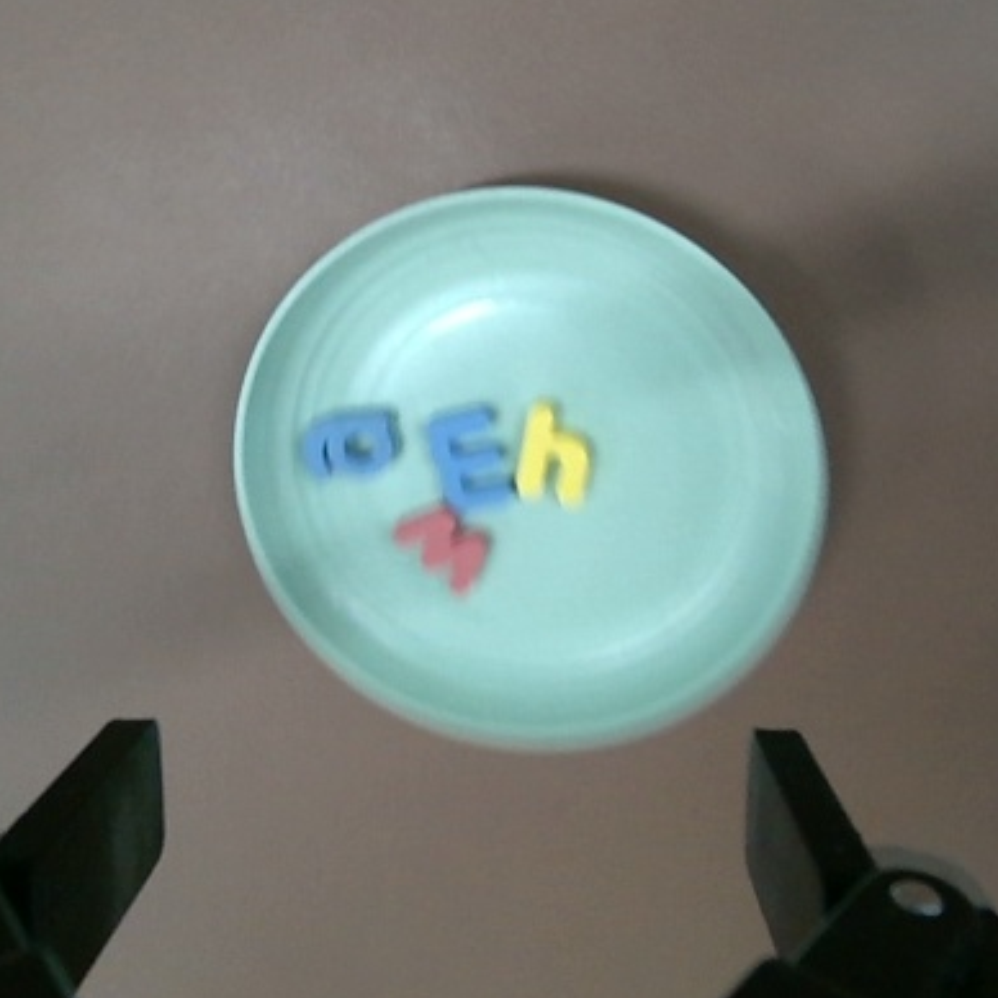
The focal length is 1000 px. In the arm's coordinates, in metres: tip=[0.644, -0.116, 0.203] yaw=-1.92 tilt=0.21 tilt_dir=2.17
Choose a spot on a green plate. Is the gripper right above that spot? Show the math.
Green plate: at (680, 469)
Where the gripper would land: (556, 442)
Error right in the image ≈ 0.042 m
Error up in the image ≈ -0.011 m
Image right, in the arm's axes = (cos(yaw), sin(yaw)) = (cos(-1.92), sin(-1.92)) = (-0.342, -0.940)
Image up, in the arm's axes = (-sin(yaw), cos(yaw)) = (0.940, -0.342)
Move = error right × image right + error up × image up = 0.042 × (-0.342, -0.940) + (-0.011) × (0.940, -0.342) = (-0.025, -0.036) m
New position = tip + move = (0.644, -0.116) + (-0.025, -0.036) = (0.619, -0.152) m
Length of the move = √((-0.025)² + (-0.036)²) = 0.044 m
Lined up (within 0.02 m)? 0.044 ≥ 0.02, so no
